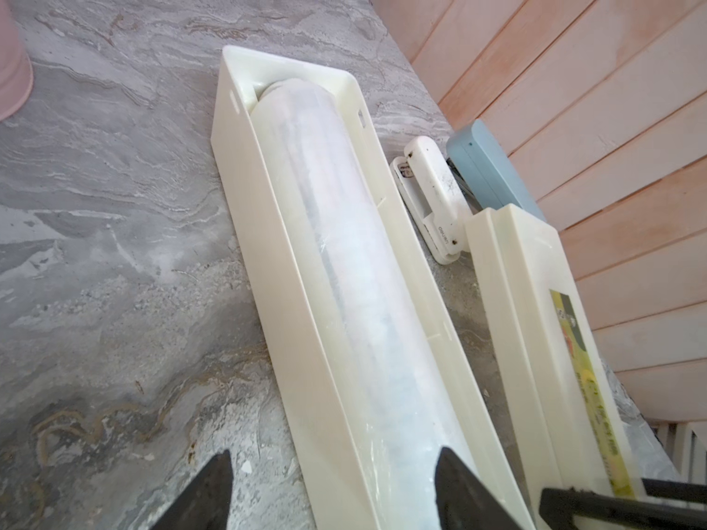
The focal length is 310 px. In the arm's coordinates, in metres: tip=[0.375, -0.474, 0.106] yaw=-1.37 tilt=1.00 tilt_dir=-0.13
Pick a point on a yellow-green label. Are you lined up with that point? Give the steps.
Yellow-green label: at (615, 466)
Going straight down, the gripper lands at: (258, 456)
Error right in the image ≈ 0.185 m
Error up in the image ≈ -0.006 m
Image right, in the arm's axes = (cos(yaw), sin(yaw)) = (cos(-1.37), sin(-1.37)) = (0.199, -0.980)
Image up, in the arm's axes = (-sin(yaw), cos(yaw)) = (0.980, 0.199)
Move = error right × image right + error up × image up = 0.185 × (0.199, -0.980) + (-0.006) × (0.980, 0.199) = (0.031, -0.182) m
Target = tip + move = (0.375, -0.474) + (0.031, -0.182) = (0.406, -0.656) m
Length of the move = √(0.031² + (-0.182)²) = 0.185 m
Lined up (within 0.02 m)? 0.185 ≥ 0.02, so no
